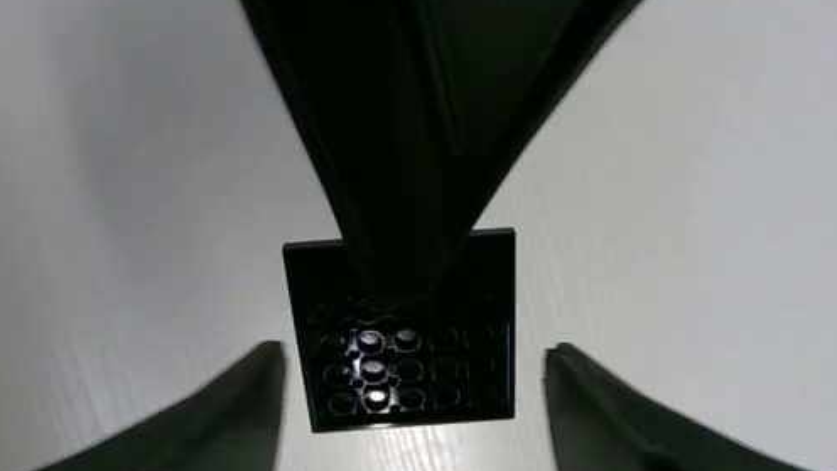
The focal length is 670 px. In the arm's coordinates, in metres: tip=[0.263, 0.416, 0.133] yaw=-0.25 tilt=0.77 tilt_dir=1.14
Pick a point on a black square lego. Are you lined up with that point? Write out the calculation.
Black square lego: pixel (427, 363)
Where the gripper would land if lowered straight down: (415, 354)
Gap right in the picture ≈ 0.002 m
Gap up in the picture ≈ -0.001 m
Picture right, in the arm's axes = (cos(yaw), sin(yaw)) = (cos(-0.25), sin(-0.25)) = (0.969, -0.247)
Picture up, in the arm's axes = (-sin(yaw), cos(yaw)) = (0.247, 0.969)
Move = gap right × picture right + gap up × picture up = 0.002 × (0.969, -0.247) + (-0.001) × (0.247, 0.969) = (0.002, -0.001) m
Goal = tip + move = (0.263, 0.416) + (0.002, -0.001) = (0.265, 0.415) m
Length of the move = √(0.002² + (-0.001)²) = 0.002 m
Lined up (within 0.02 m)? 0.002 < 0.02, so yes
